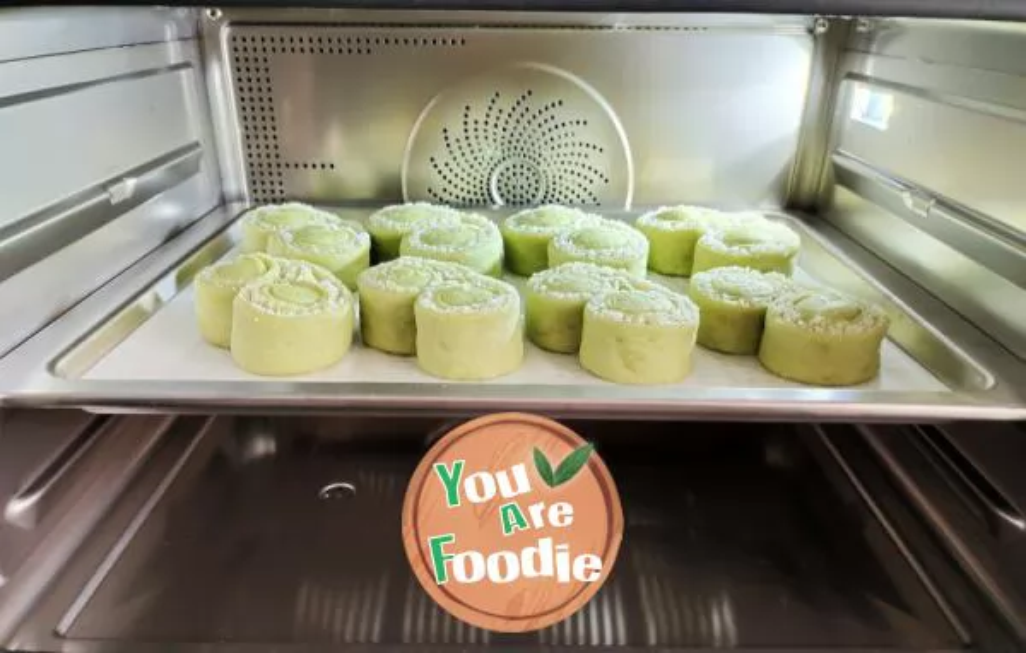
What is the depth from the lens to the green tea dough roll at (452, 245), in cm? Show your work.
Edge pixels: (402, 237), (503, 260)
True size across the line of sight ≈ 5.7 cm
Apparent size = sqrt((503 - 402)^2 + (260 - 237)^2) = 104 px
Focal length ≈ 680 px
Distance = focal length * true size / apparent size = 680 * 5.7 / 104 = 37.3 cm
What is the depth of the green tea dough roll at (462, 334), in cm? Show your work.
Edge pixels: (415, 325), (524, 325)
True size across the line of sight ≈ 4.7 cm
Apparent size = 524 - 415 = 109 px
Distance = focal length * true size / apparent size = 680 * 4.7 / 109 = 29.3 cm
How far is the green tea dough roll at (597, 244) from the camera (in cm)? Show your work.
Edge pixels: (550, 240), (649, 251)
True size across the line of sight ≈ 5.5 cm
Apparent size = sqrt((649 - 550)^2 + (251 - 240)^2) = 100 px
Distance = focal length * true size / apparent size = 680 * 5.5 / 100 = 37.4 cm
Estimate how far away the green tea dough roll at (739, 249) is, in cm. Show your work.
Edge pixels: (694, 246), (801, 247)
True size across the line of sight ≈ 5.9 cm
Apparent size = sqrt((801 - 694)^2 + (247 - 246)^2) = 107 px
Distance = focal length * true size / apparent size = 680 * 5.9 / 107 = 37.5 cm
